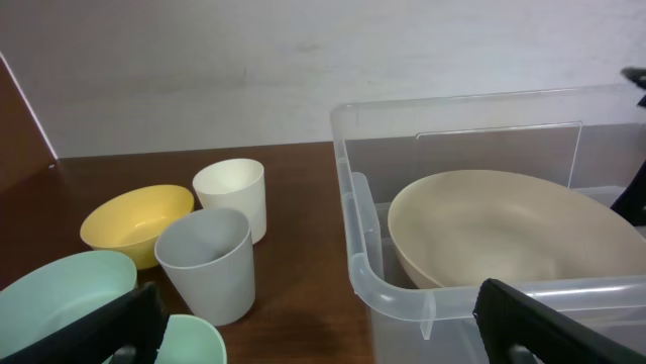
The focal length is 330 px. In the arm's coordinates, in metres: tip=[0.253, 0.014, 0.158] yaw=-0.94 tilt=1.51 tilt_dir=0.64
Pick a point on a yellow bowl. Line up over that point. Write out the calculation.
Yellow bowl: pixel (122, 228)
Where the gripper would land: below the image
Offset right in the image: about -0.257 m
Offset up in the image: about 0.251 m
Image right, in the arm's axes = (cos(yaw), sin(yaw)) = (cos(-0.94), sin(-0.94)) = (0.590, -0.808)
Image up, in the arm's axes = (-sin(yaw), cos(yaw)) = (0.808, 0.590)
Move = offset right * image right + offset up * image up = -0.257 * (0.590, -0.808) + 0.251 * (0.808, 0.590) = (0.051, 0.356) m
Goal = tip + move = (0.253, 0.014) + (0.051, 0.356) = (0.304, 0.370) m
Distance to move = sqrt(0.051^2 + 0.356^2) = 0.360 m
Lined up before the move (within 0.02 m)? 0.360 >= 0.02, so no
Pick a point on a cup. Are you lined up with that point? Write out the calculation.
Cup: pixel (229, 182)
Where the gripper would land: below the image
Offset right in the image: about -0.116 m
Offset up in the image: about 0.262 m
Image right, in the arm's axes = (cos(yaw), sin(yaw)) = (cos(-0.94), sin(-0.94)) = (0.590, -0.808)
Image up, in the arm's axes = (-sin(yaw), cos(yaw)) = (0.808, 0.590)
Move = offset right * image right + offset up * image up = -0.116 * (0.590, -0.808) + 0.262 * (0.808, 0.590) = (0.143, 0.248) m
Goal = tip + move = (0.253, 0.014) + (0.143, 0.248) = (0.396, 0.262) m
Distance to move = sqrt(0.143^2 + 0.248^2) = 0.286 m
Lined up (within 0.02 m)? 0.286 >= 0.02, so no
